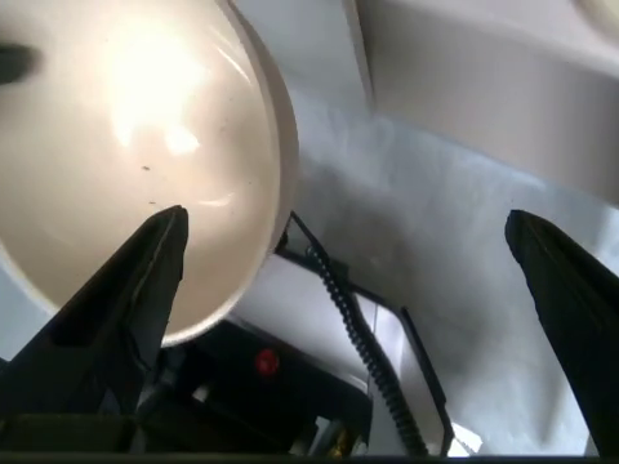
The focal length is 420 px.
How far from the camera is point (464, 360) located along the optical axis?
2.179ft

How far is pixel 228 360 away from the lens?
1.809ft

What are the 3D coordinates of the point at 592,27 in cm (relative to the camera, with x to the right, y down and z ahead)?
(19.0, -13.7, 27.6)

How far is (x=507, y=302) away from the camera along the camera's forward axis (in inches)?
25.00

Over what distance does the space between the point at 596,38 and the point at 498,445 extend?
621mm

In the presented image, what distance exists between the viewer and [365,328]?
49.0cm

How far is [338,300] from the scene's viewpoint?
1.640 ft

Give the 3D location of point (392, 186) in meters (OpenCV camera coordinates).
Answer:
(0.138, -0.075, 0.693)

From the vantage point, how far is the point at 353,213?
0.716 m

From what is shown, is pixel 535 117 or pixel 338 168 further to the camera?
pixel 338 168

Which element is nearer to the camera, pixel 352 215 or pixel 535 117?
pixel 535 117

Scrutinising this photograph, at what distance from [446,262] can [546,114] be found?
256 mm

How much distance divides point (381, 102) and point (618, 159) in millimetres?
306

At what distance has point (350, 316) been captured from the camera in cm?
49.2

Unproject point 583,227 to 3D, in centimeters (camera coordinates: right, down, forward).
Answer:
(39.7, -0.7, 59.9)

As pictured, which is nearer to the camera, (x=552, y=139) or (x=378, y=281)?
(x=552, y=139)

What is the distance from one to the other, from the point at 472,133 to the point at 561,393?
1.361 ft

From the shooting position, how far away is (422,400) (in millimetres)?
493

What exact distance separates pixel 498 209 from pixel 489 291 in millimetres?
128

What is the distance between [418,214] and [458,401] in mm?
309

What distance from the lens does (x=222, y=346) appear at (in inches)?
21.67
